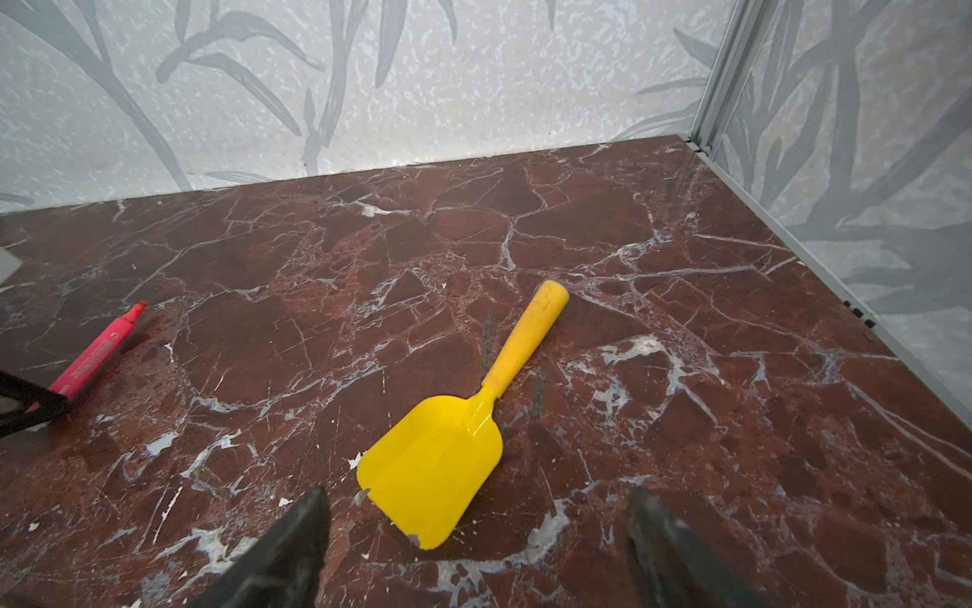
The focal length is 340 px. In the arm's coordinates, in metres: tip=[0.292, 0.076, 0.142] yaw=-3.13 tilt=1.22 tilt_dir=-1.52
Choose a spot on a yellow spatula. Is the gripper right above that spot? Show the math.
Yellow spatula: at (423, 471)
Spot straight below the gripper: (496, 576)
Offset right in the image ≈ -0.042 m
Offset up in the image ≈ 0.049 m
Image right, in the arm's axes = (cos(yaw), sin(yaw)) = (cos(-3.13), sin(-3.13)) = (-1.000, -0.012)
Image up, in the arm's axes = (-sin(yaw), cos(yaw)) = (0.012, -1.000)
Move = offset right × image right + offset up × image up = -0.042 × (-1.000, -0.012) + 0.049 × (0.012, -1.000) = (0.043, -0.048) m
Goal = tip + move = (0.292, 0.076) + (0.043, -0.048) = (0.335, 0.028) m
Length of the move = √(0.043² + (-0.048)²) = 0.064 m
Lined up (within 0.02 m)? 0.064 ≥ 0.02, so no
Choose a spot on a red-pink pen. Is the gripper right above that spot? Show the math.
Red-pink pen: at (113, 336)
Spot straight below the gripper: (496, 576)
Offset right in the image ≈ -0.338 m
Offset up in the image ≈ 0.168 m
Image right, in the arm's axes = (cos(yaw), sin(yaw)) = (cos(-3.13), sin(-3.13)) = (-1.000, -0.012)
Image up, in the arm's axes = (-sin(yaw), cos(yaw)) = (0.012, -1.000)
Move = offset right × image right + offset up × image up = -0.338 × (-1.000, -0.012) + 0.168 × (0.012, -1.000) = (0.340, -0.164) m
Goal = tip + move = (0.292, 0.076) + (0.340, -0.164) = (0.632, -0.088) m
Length of the move = √(0.340² + (-0.164)²) = 0.377 m
Lined up (within 0.02 m)? 0.377 ≥ 0.02, so no
